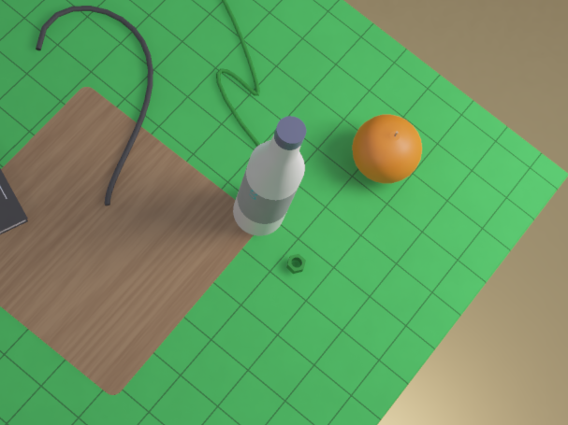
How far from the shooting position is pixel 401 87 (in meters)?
1.49

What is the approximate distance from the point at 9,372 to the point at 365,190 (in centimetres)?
46.4

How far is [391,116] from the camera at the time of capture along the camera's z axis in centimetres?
139.9

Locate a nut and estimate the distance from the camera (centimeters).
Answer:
[292, 267], 137.0 centimeters

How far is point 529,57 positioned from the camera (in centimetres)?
260.3

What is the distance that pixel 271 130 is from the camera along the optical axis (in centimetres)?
143.9

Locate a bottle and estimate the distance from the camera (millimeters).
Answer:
[271,179], 1247 millimeters

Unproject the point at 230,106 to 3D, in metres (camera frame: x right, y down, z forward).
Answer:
(-0.064, -0.128, 1.436)

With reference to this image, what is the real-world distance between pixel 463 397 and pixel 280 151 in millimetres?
1228

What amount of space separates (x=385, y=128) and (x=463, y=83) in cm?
121.4

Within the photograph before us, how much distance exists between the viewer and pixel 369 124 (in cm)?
139.3

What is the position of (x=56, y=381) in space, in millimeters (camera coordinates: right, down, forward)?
(-246, 183, 1291)

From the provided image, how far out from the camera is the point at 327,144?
1.45 meters

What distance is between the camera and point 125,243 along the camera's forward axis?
1359 mm

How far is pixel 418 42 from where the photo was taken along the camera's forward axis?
101.23 inches
